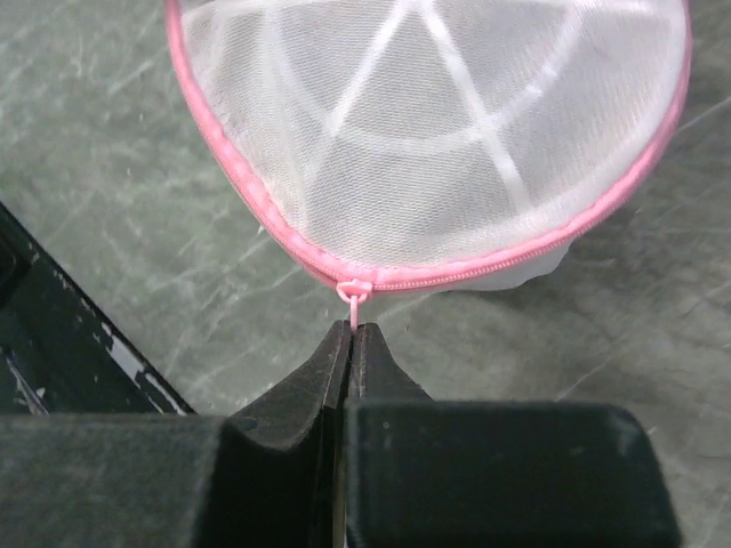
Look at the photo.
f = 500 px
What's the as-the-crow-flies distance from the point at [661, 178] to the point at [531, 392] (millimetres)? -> 123
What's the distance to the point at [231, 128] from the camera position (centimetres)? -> 14.9
